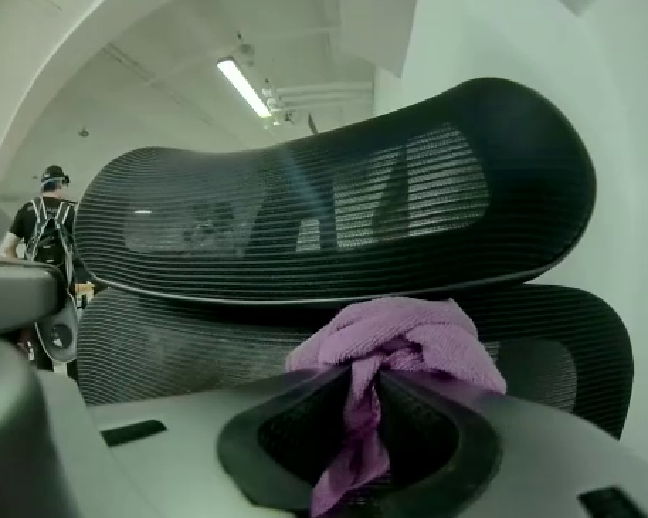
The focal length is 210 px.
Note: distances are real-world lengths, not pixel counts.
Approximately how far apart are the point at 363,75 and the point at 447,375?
3266 millimetres

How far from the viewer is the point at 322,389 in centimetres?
7.9

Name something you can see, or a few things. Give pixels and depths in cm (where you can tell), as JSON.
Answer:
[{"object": "purple cloth", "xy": [394, 345], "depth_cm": 9.7}, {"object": "mesh backrest", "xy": [542, 345]}]

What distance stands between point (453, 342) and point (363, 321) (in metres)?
0.046

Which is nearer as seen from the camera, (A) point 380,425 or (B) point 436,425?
(B) point 436,425

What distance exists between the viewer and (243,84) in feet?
6.889

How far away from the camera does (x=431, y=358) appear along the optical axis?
87 millimetres

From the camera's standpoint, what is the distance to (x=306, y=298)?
0.412ft

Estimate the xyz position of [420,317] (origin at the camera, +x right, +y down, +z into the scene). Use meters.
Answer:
(0.047, 0.029, 0.095)

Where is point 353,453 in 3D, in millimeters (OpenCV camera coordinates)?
(12, 108, 93)

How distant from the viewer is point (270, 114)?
9.006 ft

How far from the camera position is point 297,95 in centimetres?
238.6

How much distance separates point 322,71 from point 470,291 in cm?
327.2

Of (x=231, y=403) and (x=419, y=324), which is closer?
(x=231, y=403)

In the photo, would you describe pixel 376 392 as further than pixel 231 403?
Yes

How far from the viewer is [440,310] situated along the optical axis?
9.4cm

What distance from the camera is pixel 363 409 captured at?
3.69 inches

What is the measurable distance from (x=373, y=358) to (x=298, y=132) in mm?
3849
